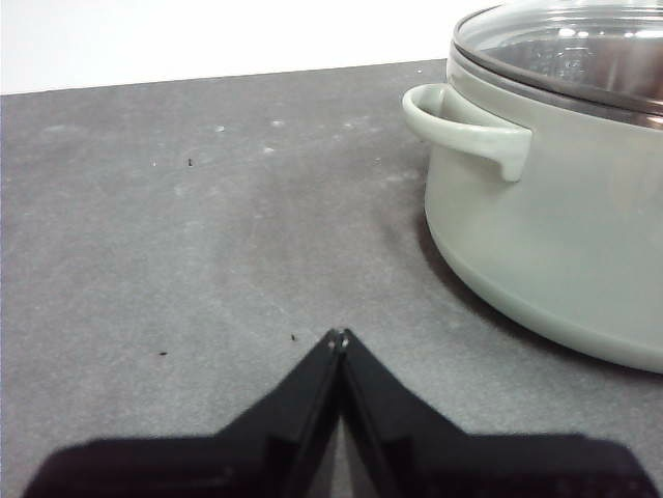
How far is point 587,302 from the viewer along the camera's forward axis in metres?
0.214

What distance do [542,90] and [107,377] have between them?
0.253 metres

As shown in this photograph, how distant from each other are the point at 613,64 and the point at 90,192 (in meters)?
0.427

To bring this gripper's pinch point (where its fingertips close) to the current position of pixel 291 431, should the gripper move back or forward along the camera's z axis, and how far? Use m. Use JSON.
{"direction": "back", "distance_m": 0.054}

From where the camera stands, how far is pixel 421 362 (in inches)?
10.07

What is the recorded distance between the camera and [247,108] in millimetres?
577

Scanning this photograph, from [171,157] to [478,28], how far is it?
0.311m

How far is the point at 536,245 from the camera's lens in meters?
0.220

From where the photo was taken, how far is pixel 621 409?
9.06 inches

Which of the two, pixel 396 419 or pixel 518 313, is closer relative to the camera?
pixel 396 419

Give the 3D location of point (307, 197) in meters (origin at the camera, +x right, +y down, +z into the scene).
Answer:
(-0.027, -0.044, 0.401)

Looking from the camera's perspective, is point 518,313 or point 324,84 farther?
point 324,84

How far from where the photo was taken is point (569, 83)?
0.612ft

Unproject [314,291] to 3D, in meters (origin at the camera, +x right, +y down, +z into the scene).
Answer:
(-0.016, 0.027, 0.304)

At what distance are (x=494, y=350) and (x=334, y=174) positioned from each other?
0.759 ft

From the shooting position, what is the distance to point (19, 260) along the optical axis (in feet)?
1.103

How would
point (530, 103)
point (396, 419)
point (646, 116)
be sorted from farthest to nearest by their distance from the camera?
point (530, 103), point (646, 116), point (396, 419)

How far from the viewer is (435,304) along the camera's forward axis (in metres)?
0.292

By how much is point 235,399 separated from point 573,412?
166 mm

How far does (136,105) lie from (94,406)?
1.529ft

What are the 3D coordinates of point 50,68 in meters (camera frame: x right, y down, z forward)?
(-0.398, -0.249, 0.650)

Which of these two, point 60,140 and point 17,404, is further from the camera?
point 60,140

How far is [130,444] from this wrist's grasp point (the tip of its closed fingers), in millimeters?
80

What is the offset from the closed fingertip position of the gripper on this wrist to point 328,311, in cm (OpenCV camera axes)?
(-0.6, 1.1, 15.6)

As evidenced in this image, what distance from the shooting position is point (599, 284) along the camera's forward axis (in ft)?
0.681

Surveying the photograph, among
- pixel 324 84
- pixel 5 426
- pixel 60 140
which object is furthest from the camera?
pixel 324 84

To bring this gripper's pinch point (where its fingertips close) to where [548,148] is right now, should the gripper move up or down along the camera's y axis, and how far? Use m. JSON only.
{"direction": "up", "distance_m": 0.069}
